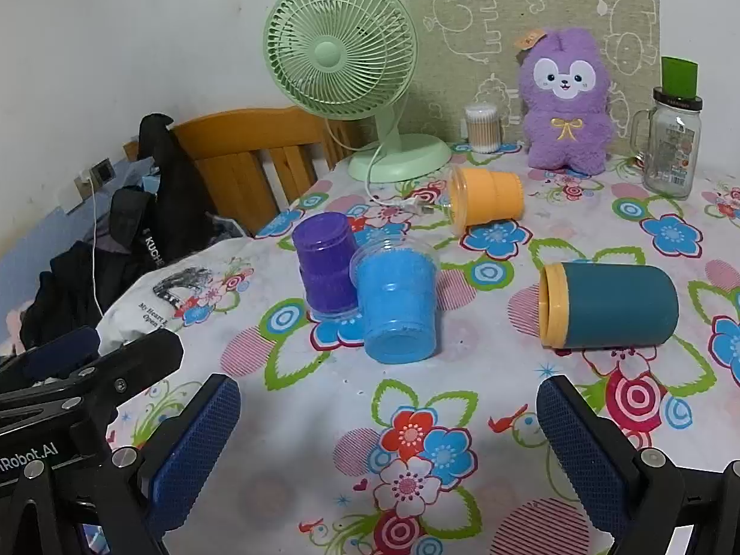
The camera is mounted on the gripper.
Which piece, left or right, would the purple plastic cup @ column 322, row 239 land in if the picture were sliced top to bottom at a point between the purple plastic cup @ column 322, row 239 and the orange plastic cup @ column 481, row 195? Answer: Left
If the purple plastic cup @ column 322, row 239 started tipping sideways toward the orange plastic cup @ column 481, row 195, which side of the purple plastic cup @ column 322, row 239, left or right as the camera sees it, would need a brace? Answer: Right
